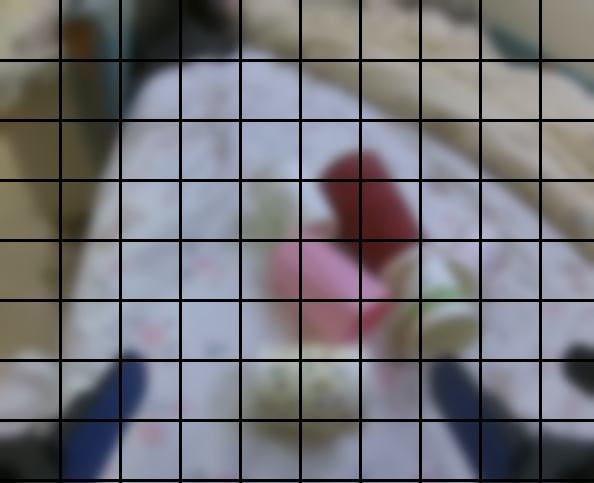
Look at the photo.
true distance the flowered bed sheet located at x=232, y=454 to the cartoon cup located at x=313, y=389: 0.079 meters
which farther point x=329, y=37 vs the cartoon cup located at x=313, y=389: point x=329, y=37
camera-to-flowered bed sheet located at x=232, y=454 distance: 0.192 meters
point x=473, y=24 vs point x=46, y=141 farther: point x=473, y=24
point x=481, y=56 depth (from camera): 1.014 meters
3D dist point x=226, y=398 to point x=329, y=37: 0.757 meters
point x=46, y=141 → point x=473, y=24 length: 1.838 meters
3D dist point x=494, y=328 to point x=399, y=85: 0.474 meters
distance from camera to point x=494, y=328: 0.303 meters
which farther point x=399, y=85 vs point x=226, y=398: point x=399, y=85
